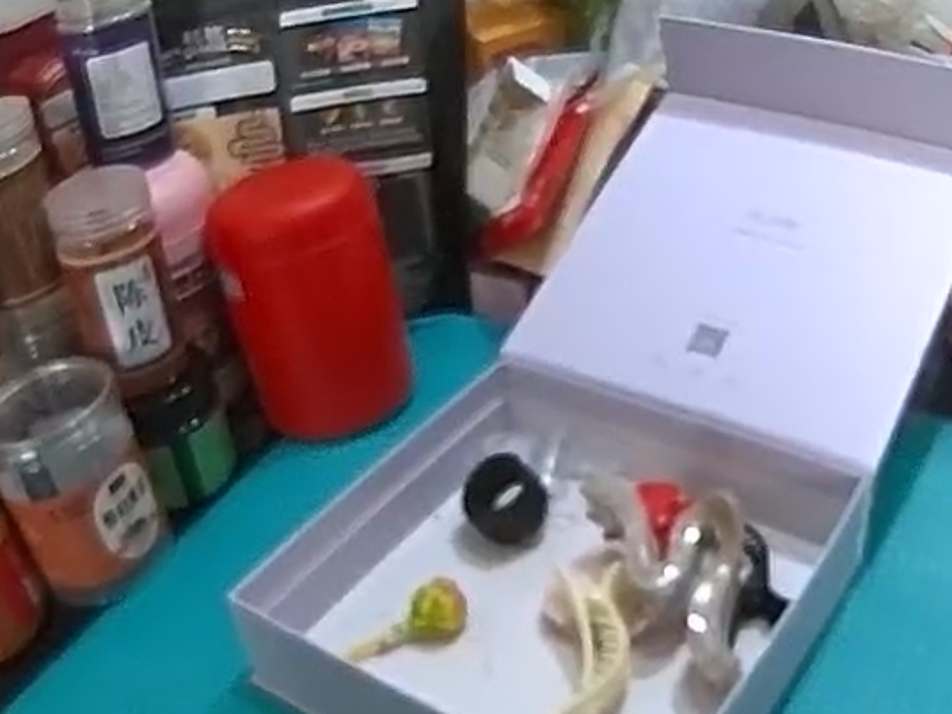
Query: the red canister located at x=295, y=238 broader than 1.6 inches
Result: yes
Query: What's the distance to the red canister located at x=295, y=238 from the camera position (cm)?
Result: around 57.8 centimeters
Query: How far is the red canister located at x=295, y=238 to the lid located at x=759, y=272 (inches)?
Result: around 10.1 inches
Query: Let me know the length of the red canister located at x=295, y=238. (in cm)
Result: around 16.7 centimeters
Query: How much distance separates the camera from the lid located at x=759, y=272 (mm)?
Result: around 595 millimeters
